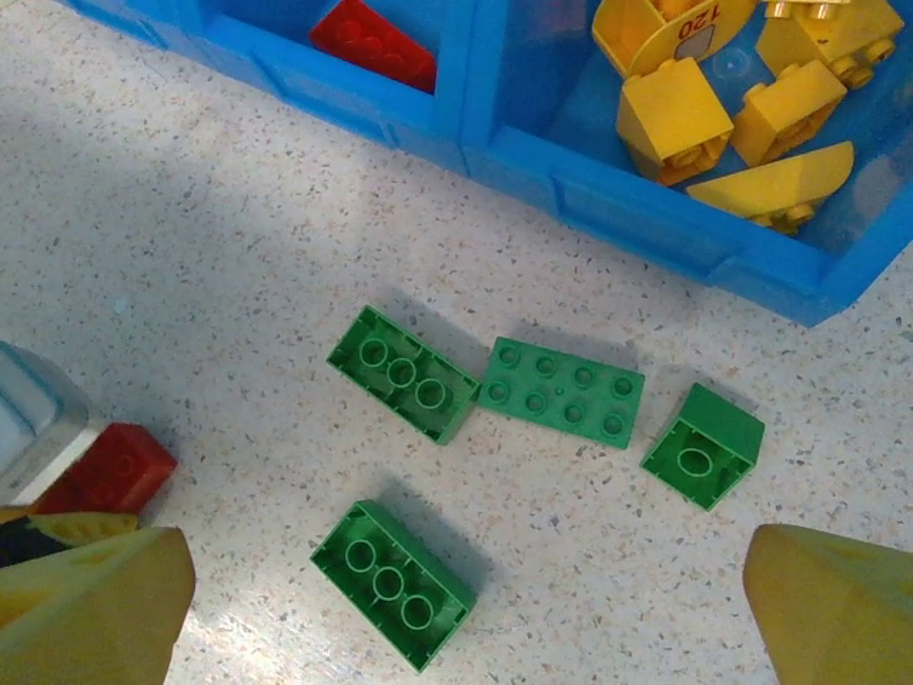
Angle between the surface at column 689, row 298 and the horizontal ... 0 deg
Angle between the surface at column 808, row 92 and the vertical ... 86 deg
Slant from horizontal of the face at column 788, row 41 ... 89 deg
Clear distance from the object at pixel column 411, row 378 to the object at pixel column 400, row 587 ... 0.035 metres
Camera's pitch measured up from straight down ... 17 deg
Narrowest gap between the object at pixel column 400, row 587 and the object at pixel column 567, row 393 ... 0.060 metres
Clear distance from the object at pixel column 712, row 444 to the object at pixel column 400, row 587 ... 0.086 metres
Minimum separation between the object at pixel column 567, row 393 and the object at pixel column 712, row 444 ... 0.010 metres
